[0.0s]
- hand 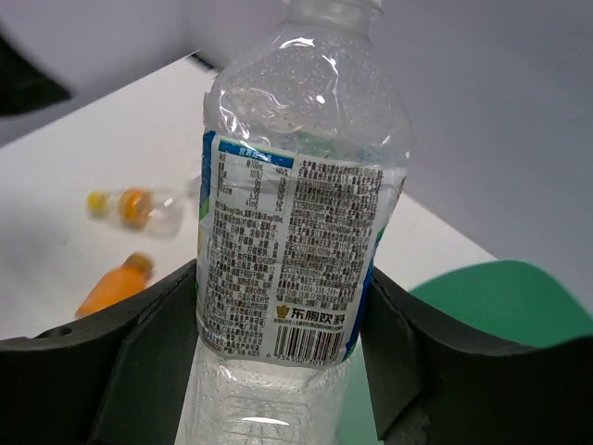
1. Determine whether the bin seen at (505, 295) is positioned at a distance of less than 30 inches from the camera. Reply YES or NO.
YES
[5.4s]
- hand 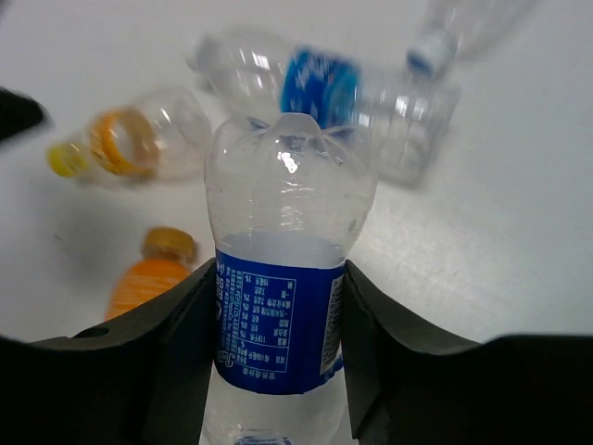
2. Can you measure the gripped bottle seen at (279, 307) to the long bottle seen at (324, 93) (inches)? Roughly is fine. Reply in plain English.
Approximately 7 inches.
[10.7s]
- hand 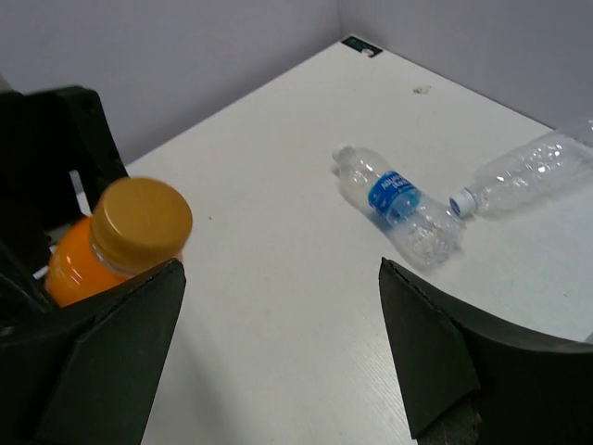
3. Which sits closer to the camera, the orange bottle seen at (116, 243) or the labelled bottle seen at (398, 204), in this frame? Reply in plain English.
The orange bottle is nearer.
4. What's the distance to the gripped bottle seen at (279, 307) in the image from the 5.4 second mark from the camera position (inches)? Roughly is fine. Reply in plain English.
Somewhere near 5 inches.
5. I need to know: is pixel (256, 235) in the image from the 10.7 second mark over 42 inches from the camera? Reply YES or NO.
NO
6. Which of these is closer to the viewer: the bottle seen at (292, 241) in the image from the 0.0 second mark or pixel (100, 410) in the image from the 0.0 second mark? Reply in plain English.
Pixel (100, 410) in the image from the 0.0 second mark is closest.
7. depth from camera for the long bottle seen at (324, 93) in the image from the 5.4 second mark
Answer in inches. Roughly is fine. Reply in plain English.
10 inches from the camera.
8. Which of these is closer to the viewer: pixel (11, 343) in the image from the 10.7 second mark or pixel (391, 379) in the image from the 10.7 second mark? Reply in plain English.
It looks like pixel (11, 343) in the image from the 10.7 second mark is nearer.
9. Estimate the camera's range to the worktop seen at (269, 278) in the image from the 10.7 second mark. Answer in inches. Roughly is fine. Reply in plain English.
About 20 inches.
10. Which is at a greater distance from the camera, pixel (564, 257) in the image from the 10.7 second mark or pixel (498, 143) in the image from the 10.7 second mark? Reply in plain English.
Farther: pixel (498, 143) in the image from the 10.7 second mark
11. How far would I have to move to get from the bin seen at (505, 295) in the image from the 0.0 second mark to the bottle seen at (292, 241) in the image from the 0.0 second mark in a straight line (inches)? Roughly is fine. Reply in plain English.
Roughly 13 inches in a straight line.
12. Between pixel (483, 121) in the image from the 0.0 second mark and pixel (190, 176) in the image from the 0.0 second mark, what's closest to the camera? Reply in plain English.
It's pixel (483, 121) in the image from the 0.0 second mark.
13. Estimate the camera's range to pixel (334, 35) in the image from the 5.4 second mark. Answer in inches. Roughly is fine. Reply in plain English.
Around 13 inches.
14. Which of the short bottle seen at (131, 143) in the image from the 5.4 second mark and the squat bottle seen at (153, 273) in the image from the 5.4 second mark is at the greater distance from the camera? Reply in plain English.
The short bottle, by depth.
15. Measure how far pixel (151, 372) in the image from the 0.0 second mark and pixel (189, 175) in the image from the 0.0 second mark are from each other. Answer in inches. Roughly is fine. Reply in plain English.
I'd say 24 inches.
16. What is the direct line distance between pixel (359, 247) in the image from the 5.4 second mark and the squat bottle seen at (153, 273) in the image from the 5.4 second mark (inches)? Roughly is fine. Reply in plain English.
6 inches or so.
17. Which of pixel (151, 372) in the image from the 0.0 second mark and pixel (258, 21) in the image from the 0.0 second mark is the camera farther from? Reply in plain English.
It would be pixel (258, 21) in the image from the 0.0 second mark.
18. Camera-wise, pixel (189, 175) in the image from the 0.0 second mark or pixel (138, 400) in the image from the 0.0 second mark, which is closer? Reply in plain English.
That would be pixel (138, 400) in the image from the 0.0 second mark.
